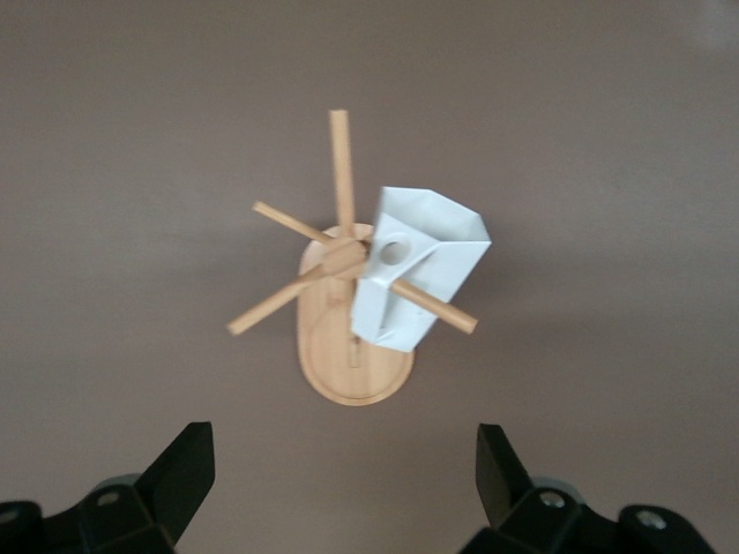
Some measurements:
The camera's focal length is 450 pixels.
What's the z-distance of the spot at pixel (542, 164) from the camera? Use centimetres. 53.5
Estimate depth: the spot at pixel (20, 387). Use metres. 0.545
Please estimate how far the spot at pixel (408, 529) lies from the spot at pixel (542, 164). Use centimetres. 48.6
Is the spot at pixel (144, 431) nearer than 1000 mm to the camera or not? yes
